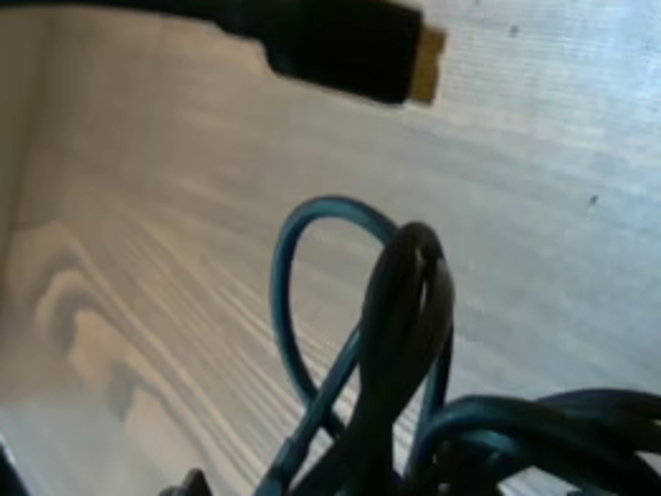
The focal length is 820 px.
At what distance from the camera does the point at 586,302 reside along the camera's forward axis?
30.2 centimetres

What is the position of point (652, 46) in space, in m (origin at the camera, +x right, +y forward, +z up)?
(0.117, 0.288, 0.073)

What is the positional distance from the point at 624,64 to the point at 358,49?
209mm

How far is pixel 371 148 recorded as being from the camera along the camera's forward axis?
41.0cm

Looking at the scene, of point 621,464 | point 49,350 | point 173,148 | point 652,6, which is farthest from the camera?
point 49,350

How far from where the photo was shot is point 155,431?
22.53 inches

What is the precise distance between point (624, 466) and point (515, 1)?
240 mm

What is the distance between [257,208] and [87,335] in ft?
0.85

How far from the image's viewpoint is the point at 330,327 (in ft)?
1.39

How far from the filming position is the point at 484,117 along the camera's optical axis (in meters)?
0.35

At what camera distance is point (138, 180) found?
0.63 metres

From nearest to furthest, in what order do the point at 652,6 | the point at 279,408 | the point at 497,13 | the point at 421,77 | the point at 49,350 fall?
1. the point at 421,77
2. the point at 652,6
3. the point at 497,13
4. the point at 279,408
5. the point at 49,350

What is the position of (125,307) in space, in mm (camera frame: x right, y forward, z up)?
(-151, 625, -44)

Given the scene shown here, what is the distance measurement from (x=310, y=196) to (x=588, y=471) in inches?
12.18

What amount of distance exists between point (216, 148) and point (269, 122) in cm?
6.1

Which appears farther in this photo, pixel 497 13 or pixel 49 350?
pixel 49 350

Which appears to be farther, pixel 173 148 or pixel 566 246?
pixel 173 148

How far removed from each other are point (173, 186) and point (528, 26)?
0.31m

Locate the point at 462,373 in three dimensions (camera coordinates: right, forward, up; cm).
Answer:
(5.7, 35.0, -5.4)

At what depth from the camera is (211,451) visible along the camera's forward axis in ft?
1.68

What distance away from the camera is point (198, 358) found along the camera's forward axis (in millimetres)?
532

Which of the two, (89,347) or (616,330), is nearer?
(616,330)

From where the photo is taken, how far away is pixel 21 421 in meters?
0.79
